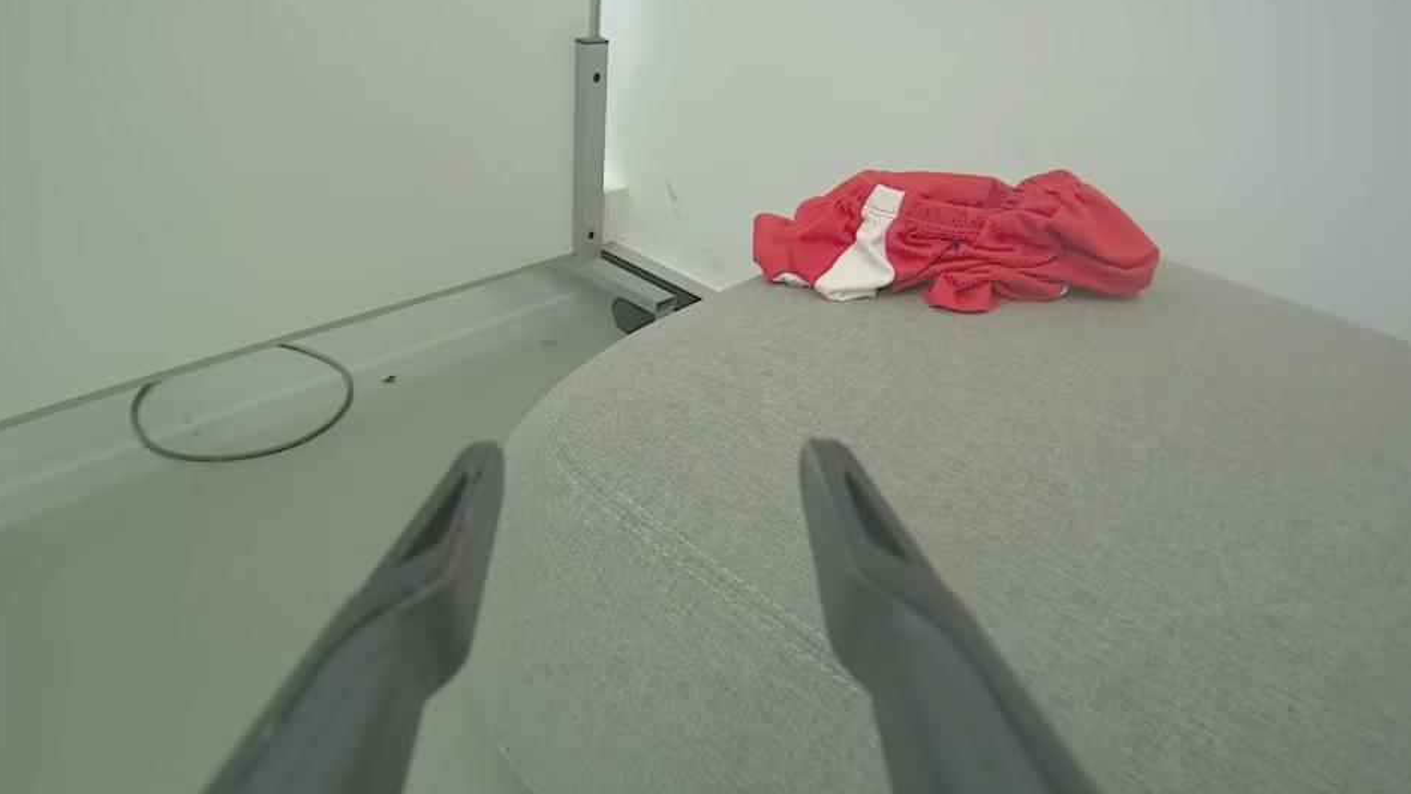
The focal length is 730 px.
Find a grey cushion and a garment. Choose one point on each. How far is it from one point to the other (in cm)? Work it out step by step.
Grey cushion: at (1249, 511), depth ≈ 27.7 cm
Garment: at (971, 234), depth ≈ 41.6 cm
Gap in the image plane ≈ 15.5 cm
Depth gap = 41.6 - 27.7 = 13.9 cm
Straight-line distance = √(gap in the image plane² + depth gap²) = √(15.5² + 13.9²) = 20.8 cm
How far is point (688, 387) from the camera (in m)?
0.356
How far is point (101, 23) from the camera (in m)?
0.588
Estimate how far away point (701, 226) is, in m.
1.011
